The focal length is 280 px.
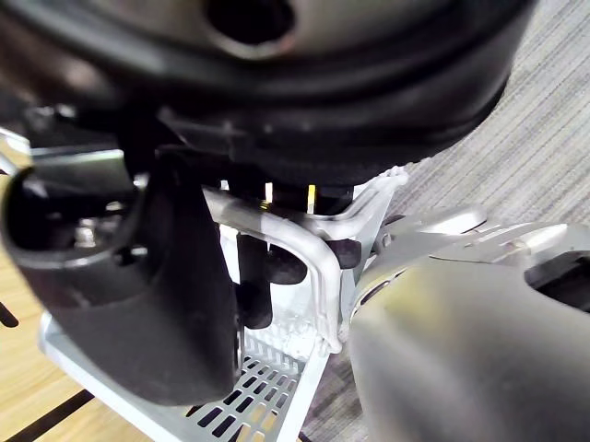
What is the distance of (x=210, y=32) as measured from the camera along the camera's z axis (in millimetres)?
38

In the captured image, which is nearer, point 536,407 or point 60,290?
point 60,290

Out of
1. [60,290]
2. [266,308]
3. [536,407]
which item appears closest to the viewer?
[60,290]

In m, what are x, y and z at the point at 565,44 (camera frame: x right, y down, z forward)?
(0.525, -0.356, 0.531)

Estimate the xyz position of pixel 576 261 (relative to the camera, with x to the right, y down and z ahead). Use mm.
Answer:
(114, 16, 113)

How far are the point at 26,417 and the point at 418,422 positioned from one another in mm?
368

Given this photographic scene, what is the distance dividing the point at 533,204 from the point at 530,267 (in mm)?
605

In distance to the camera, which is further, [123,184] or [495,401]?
[495,401]

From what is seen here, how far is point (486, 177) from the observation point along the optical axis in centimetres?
58.5

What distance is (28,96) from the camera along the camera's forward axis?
41 mm

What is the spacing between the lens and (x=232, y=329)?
74 millimetres

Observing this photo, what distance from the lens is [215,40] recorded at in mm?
39

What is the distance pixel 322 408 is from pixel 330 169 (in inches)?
26.71

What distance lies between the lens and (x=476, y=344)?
9.5 centimetres

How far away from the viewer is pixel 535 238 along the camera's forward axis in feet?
0.443

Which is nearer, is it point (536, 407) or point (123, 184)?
point (123, 184)

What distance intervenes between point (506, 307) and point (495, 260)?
2.9cm

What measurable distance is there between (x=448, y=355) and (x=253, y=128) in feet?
0.325

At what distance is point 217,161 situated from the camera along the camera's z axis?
0.207 ft

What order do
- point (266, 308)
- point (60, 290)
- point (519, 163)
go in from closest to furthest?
point (60, 290)
point (266, 308)
point (519, 163)

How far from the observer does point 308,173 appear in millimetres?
62

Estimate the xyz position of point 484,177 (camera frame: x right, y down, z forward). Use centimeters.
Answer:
(38.8, -10.0, 58.6)
